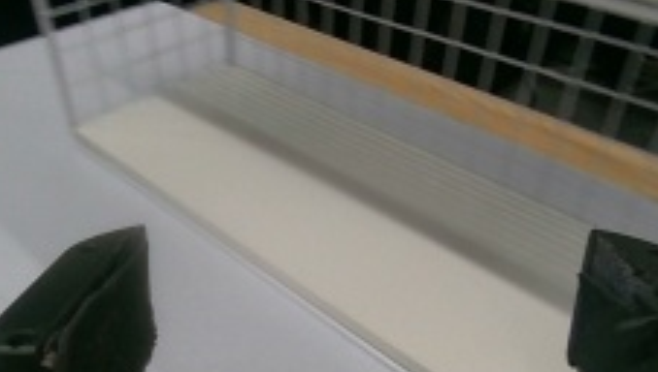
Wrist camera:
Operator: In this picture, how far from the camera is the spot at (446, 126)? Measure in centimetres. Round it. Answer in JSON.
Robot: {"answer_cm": 50}
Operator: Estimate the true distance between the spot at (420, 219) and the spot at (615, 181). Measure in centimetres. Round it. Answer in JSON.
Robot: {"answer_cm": 17}
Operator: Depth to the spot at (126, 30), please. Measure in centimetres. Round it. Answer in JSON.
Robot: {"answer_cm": 66}
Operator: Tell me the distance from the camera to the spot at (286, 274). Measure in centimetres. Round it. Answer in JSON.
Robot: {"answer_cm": 34}
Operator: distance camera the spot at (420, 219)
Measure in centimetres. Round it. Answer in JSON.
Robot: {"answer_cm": 38}
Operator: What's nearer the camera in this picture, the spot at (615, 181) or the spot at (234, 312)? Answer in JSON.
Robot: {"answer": "spot at (234, 312)"}
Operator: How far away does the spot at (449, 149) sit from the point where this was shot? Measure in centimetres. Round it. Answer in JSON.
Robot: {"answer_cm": 47}
